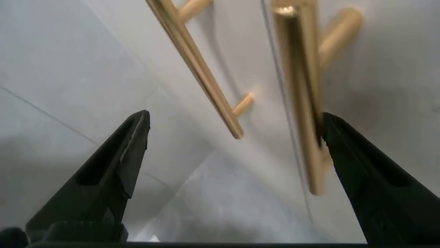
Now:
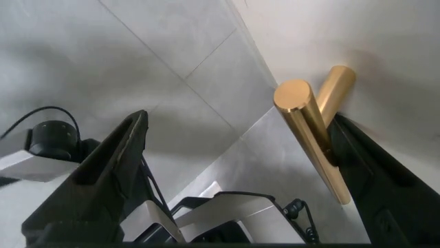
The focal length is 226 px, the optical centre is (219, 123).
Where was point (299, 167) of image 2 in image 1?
[238, 223]
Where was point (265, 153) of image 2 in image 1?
[203, 209]
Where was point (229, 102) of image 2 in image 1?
[159, 159]
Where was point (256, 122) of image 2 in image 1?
[192, 175]
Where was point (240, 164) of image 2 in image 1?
[177, 224]
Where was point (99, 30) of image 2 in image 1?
out of view
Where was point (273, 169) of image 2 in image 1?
[212, 227]
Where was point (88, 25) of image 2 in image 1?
out of view
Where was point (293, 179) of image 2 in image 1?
[232, 237]
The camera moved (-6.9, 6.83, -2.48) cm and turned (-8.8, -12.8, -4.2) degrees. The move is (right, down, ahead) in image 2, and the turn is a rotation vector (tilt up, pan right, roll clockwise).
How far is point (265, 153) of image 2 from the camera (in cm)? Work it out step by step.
Match in image 1: (203, 209)
Lens distortion: small
Corrected for the turn = (203, 209) rotated by (8.8, 12.8, 4.2) degrees = (249, 172)
Parallax in y = 172 − 153 = 19 px
Pixels from centre = 172 − 123 = 49 px
Depth = (focal length × move down − pixels from centre × move ahead) / parallax = (226 × 6.83 − 49 × (-2.48)) / 19 = (1543.58 − (-121.52)) / 19 = 1665.1 / 19 = 87.6 cm
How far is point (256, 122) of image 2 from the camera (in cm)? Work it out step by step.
Match in image 1: (192, 175)
Lens distortion: small
Corrected for the turn = (192, 175) rotated by (8.8, 12.8, 4.2) degrees = (240, 139)
Parallax in y = 139 − 122 = 17 px
Pixels from centre = 139 − 123 = 16 px
Depth = (focal length × move down − pixels from centre × move ahead) / parallax = (226 × 6.83 − 16 × (-2.48)) / 17 = (1543.58 − (-39.68)) / 17 = 1583.26 / 17 = 93.1 cm
